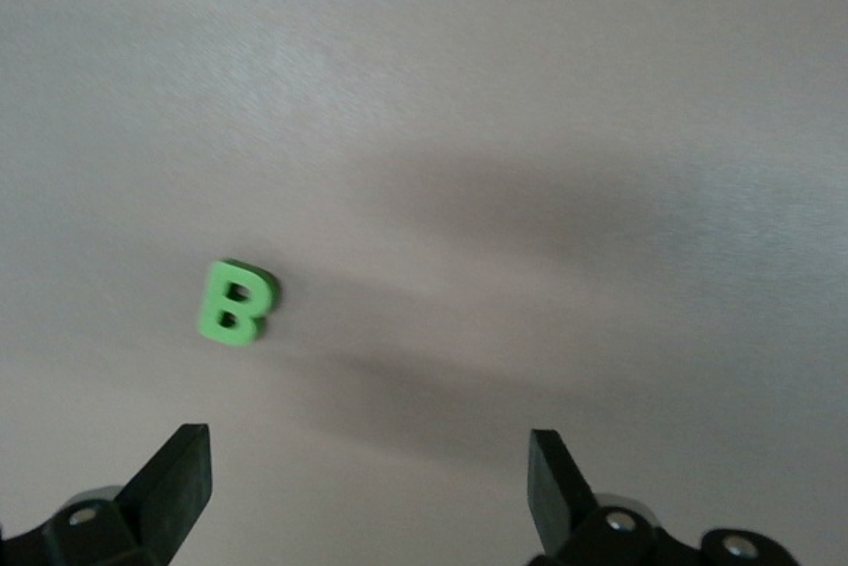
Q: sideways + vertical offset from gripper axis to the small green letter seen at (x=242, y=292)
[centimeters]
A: 5.3 centimeters left, 4.1 centimeters up
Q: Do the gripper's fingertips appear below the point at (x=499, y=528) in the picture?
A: no
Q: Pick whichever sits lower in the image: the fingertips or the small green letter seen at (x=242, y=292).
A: the fingertips
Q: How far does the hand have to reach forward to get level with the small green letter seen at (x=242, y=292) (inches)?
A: 2.0 inches
